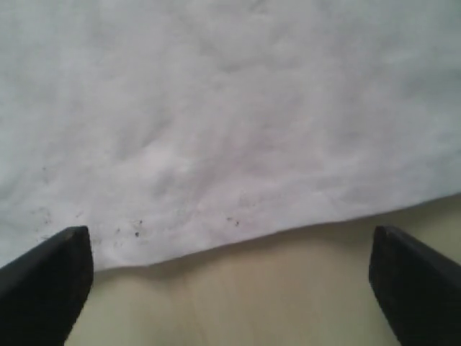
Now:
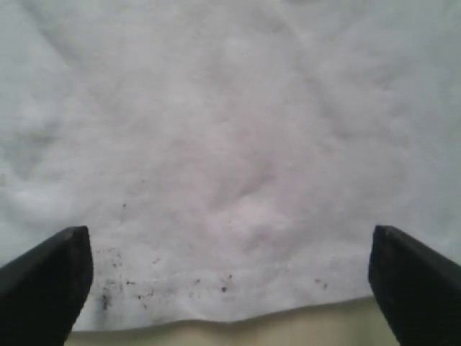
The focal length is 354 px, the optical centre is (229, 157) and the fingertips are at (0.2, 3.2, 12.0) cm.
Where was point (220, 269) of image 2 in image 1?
[133, 216]
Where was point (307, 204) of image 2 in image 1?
[207, 143]
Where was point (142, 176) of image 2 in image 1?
[54, 139]
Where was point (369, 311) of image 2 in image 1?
[288, 247]
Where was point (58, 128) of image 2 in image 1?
out of view
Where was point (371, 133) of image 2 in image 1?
[257, 61]
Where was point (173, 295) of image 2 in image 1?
[98, 246]
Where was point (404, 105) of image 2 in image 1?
[286, 25]
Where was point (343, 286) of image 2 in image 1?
[255, 222]
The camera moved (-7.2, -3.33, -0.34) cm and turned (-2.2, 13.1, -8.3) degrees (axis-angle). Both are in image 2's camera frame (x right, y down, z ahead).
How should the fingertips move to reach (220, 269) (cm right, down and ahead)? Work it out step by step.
Match in image 1: (133, 216)
Lens distortion: small
Corrected for the turn = (133, 216) rotated by (2.2, -13.1, 8.3) degrees = (32, 185)
Shift in x = 32 - 220 = -188 px
Pixels from centre = 32 - 229 = -197 px
Depth = (focal length × move right - pixels from centre × move ahead) / shift = (354 × (-7.2) - (-197) × (-0.34)) / (-188) = (-2548.8 - 66.98) / (-188) = -2615.78 / (-188) = 13.9 cm
Right of the camera = (x - centre x) × depth / focal length = (220 - 229) × 13.9 / 354 = -0.4 cm
Down from the camera = (y - centre y) × depth / focal length = (269 - 157) × 13.9 / 354 = 4.4 cm
Offset = (right, down, depth) - fingertips = (-0.4, 4.4, 13.9) - (0.2, 3.2, 12.0) = (-0.6, 1.2, 1.9) cm
Between the fingers? no
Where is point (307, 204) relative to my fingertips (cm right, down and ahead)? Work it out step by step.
Match in image 1: (207, 143)
Lens distortion: small
Corrected for the turn = (207, 143) rotated by (2.2, -13.1, 8.3) degrees = (127, 119)
Shift in x = 127 - 307 = -180 px
Pixels from centre = 127 - 229 = -102 px
Depth = (focal length × move right - pixels from centre × move ahead) / shift = (354 × (-7.2) - (-102) × (-0.34)) / (-180) = (-2548.8 - 34.68) / (-180) = -2583.48 / (-180) = 14.4 cm
Right of the camera = (x - centre x) × depth / focal length = (307 - 229) × 14.4 / 354 = 3.2 cm
Down from the camera = (y - centre y) × depth / focal length = (204 - 157) × 14.4 / 354 = 1.9 cm
Offset = (right, down, depth) - fingertips = (3.2, 1.9, 14.4) - (0.2, 3.2, 12.0) = (3.0, -1.3, 2.4) cm
Between the fingers? no
